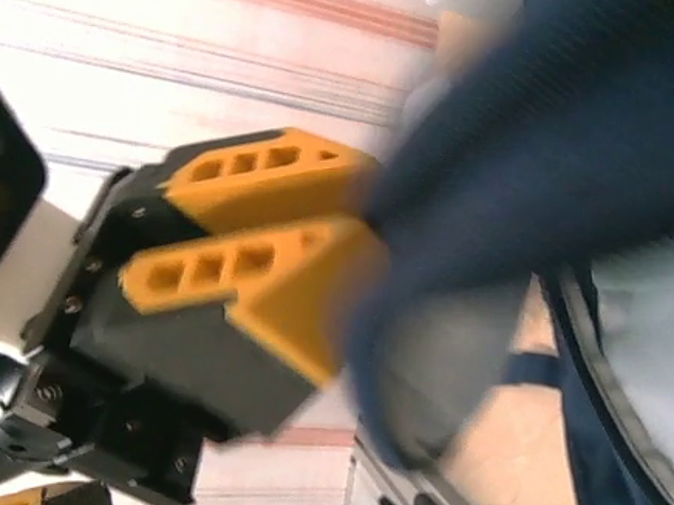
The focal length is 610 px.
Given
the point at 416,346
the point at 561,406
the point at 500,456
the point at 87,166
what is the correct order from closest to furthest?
the point at 416,346 → the point at 561,406 → the point at 500,456 → the point at 87,166

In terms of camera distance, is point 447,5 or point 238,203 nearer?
point 238,203

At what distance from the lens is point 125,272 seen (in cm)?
14.7

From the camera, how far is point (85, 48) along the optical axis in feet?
2.200

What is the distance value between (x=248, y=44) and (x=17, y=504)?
684 mm

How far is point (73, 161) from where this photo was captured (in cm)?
68.0

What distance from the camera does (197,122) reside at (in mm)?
706

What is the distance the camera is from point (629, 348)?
331 mm

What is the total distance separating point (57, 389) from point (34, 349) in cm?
1.1

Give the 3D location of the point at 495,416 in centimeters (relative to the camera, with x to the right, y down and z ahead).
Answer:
(13.0, 13.4, 47.7)

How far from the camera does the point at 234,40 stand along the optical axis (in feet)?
2.318

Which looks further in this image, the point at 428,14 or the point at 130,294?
the point at 428,14

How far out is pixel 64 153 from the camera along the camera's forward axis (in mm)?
677

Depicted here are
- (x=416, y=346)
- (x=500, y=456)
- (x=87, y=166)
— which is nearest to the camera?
(x=416, y=346)

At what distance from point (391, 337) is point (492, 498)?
1.310 feet

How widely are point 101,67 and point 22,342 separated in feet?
1.910

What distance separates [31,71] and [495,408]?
1.875ft

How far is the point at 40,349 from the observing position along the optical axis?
153mm

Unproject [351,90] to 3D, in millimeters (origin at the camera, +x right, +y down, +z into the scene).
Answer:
(19, -195, 746)

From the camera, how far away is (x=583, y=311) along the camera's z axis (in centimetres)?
35.9

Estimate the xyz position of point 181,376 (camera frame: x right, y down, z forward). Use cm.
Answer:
(-3.5, 2.9, 14.0)

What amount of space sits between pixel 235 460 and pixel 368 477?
171 millimetres

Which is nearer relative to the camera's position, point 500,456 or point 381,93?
point 500,456
